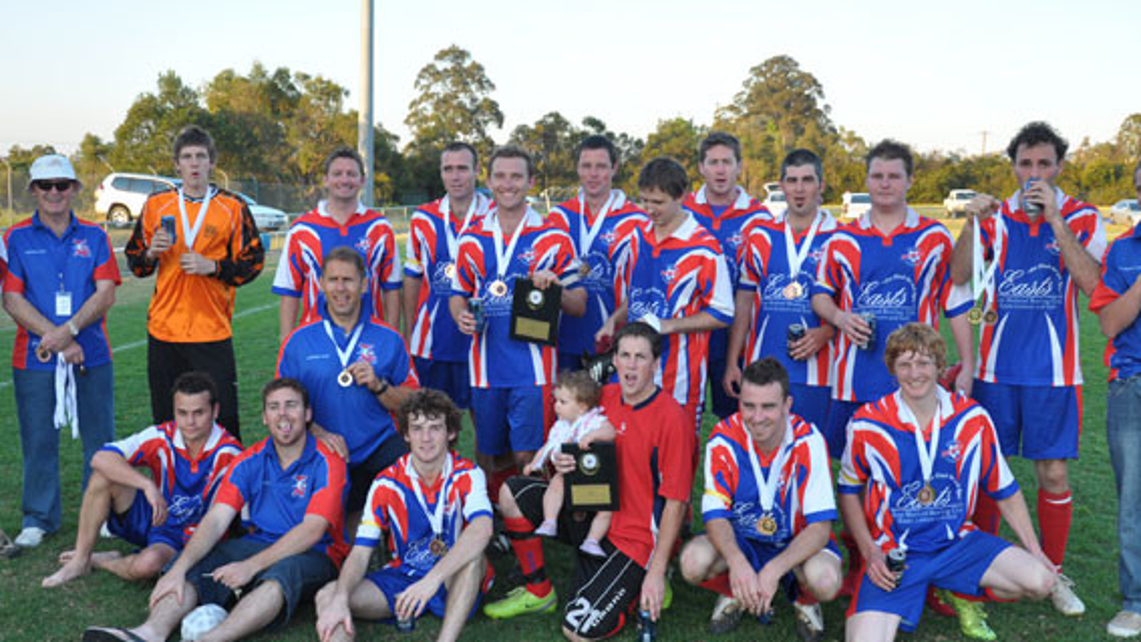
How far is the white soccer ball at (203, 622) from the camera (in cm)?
372.9
